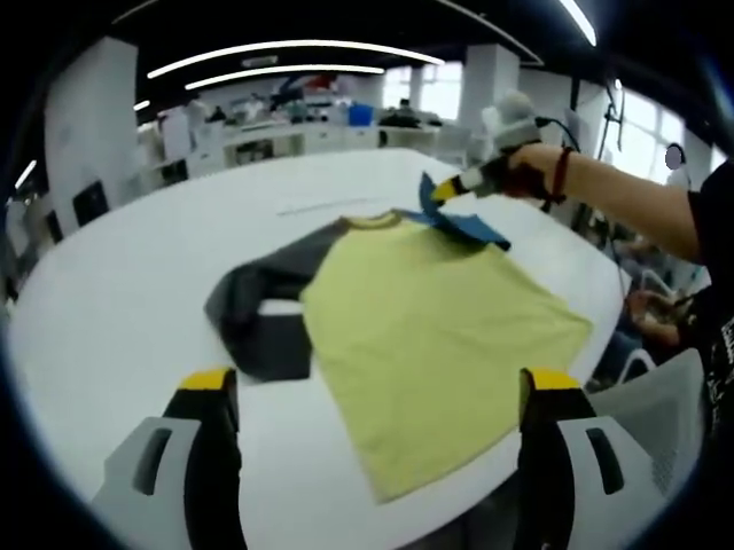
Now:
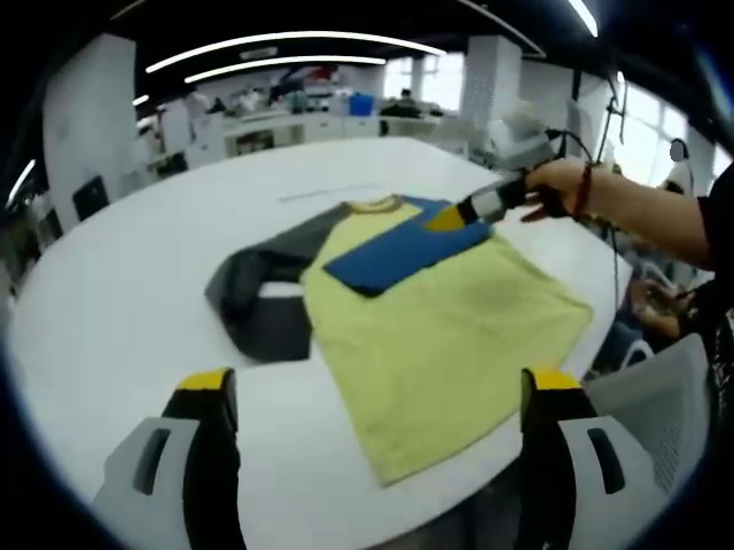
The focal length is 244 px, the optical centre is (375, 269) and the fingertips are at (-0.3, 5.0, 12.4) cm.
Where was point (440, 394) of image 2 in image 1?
[440, 412]
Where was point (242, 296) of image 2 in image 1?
[242, 313]
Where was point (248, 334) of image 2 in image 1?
[248, 352]
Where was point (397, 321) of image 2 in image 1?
[397, 339]
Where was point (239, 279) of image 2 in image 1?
[238, 295]
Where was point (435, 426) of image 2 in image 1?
[434, 443]
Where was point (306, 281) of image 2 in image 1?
[306, 298]
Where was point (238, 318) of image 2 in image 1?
[238, 336]
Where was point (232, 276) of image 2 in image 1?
[231, 293]
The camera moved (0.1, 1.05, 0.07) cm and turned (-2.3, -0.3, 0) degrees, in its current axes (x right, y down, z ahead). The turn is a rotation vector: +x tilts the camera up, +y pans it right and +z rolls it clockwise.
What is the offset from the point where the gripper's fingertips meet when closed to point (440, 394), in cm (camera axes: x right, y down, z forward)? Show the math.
In image 1: (440, 412)
Lens distortion: too large to triangulate
Depth ≈ 19.7 cm
Right of the camera ≈ 6.0 cm
Down from the camera ≈ 11.5 cm
From the fingertips = (right, down, depth) − fingertips = (6.0, 11.5, 19.7) − (-0.3, 5.0, 12.4) = (6.3, 6.5, 7.3) cm
Between the fingers? no
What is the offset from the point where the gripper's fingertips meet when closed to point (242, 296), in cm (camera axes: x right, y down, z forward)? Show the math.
In image 1: (242, 313)
Lens distortion: too large to triangulate
Depth ≈ 25.9 cm
Right of the camera ≈ -15.9 cm
Down from the camera ≈ 3.2 cm
From the fingertips = (right, down, depth) − fingertips = (-15.9, 3.2, 25.9) − (-0.3, 5.0, 12.4) = (-15.6, -1.8, 13.5) cm
Between the fingers? no
